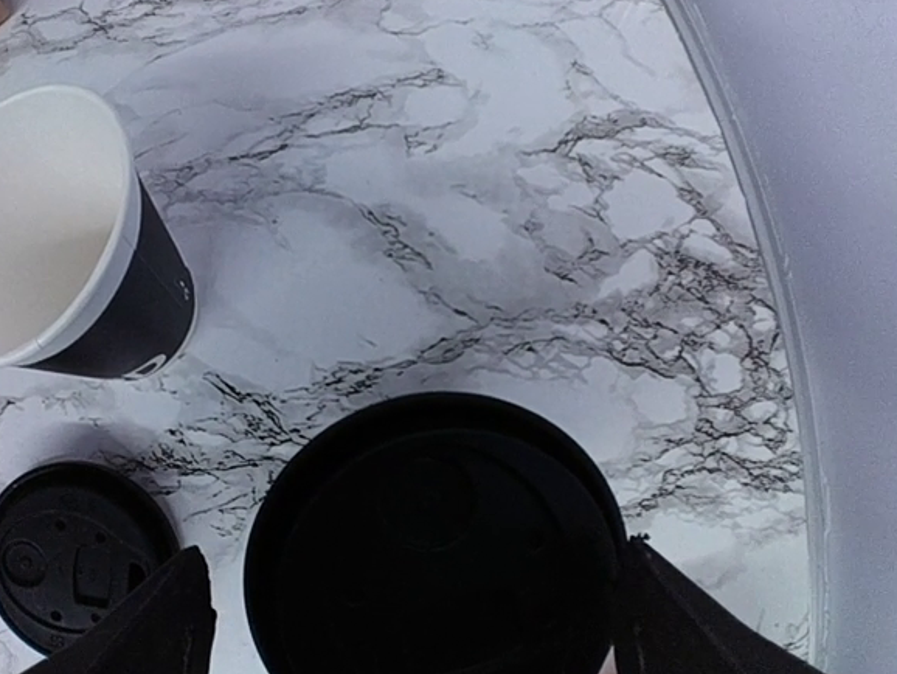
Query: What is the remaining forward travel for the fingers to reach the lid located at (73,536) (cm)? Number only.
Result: 5.1
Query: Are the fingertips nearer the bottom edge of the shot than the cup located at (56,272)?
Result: yes
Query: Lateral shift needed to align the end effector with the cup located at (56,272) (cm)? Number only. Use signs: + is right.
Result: -15.3
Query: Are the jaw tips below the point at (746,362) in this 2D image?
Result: yes
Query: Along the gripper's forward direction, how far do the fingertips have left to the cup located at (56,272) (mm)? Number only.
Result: 125
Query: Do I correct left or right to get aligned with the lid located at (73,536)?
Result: left
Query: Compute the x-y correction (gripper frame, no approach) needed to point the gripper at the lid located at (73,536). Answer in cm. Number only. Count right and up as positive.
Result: (-12.9, -6.3)
